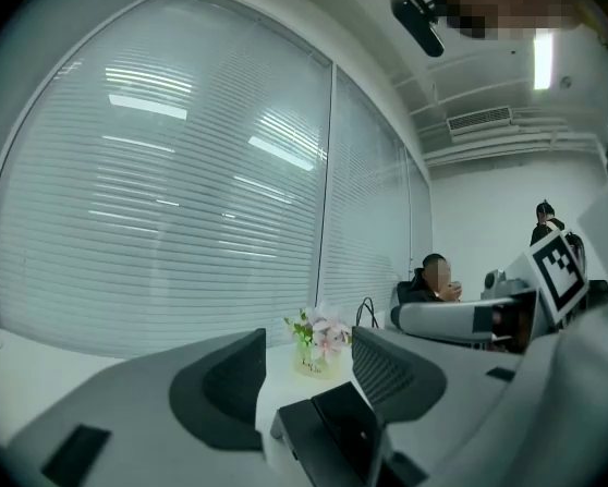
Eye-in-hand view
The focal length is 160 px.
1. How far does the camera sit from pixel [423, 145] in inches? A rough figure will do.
78 inches
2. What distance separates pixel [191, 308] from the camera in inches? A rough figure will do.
14 inches
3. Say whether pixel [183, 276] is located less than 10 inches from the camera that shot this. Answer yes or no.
no
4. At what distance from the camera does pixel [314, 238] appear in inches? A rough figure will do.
24 inches
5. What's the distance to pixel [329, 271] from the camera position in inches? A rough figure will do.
25 inches
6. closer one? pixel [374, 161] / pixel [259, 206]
pixel [259, 206]
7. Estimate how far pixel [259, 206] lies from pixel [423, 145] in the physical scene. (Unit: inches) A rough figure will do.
111 inches
